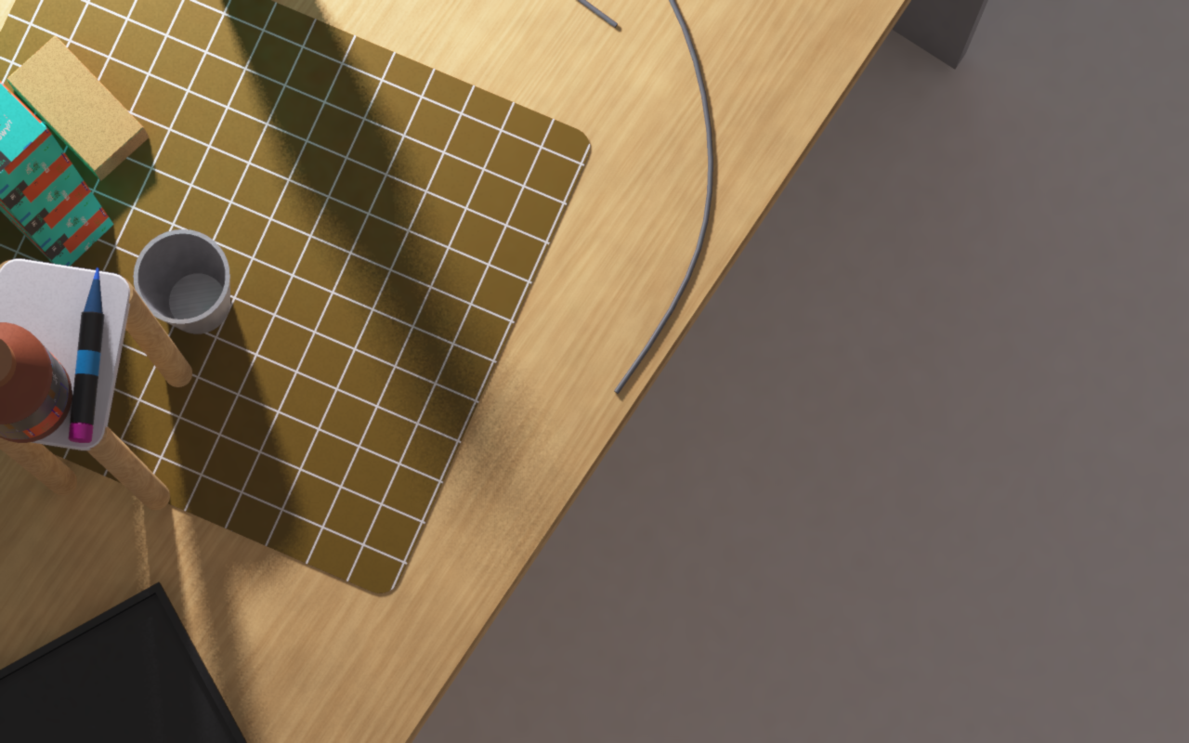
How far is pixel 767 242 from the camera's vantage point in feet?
10.455

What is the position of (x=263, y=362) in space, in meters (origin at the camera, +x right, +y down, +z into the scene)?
(-0.238, -0.006, 2.303)

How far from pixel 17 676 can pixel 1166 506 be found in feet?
4.298

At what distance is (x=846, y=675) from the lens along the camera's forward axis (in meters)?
3.113

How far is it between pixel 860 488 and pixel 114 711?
3.533 feet

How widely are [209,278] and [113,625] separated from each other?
0.258 m

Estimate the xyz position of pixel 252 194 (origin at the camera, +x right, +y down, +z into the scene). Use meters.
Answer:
(-0.248, -0.128, 2.324)

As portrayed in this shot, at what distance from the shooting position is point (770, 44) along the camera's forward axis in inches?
92.31

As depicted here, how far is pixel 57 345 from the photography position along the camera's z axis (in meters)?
2.001

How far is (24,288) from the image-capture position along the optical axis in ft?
6.585

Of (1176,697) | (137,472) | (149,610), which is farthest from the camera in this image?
(1176,697)

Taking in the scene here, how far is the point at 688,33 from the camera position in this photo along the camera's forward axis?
2.343 m

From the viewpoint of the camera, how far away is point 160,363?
220.4cm

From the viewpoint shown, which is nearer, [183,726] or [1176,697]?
[183,726]

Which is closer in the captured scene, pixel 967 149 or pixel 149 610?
pixel 149 610

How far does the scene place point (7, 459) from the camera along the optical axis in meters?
2.293

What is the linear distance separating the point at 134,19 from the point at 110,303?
1.328 feet
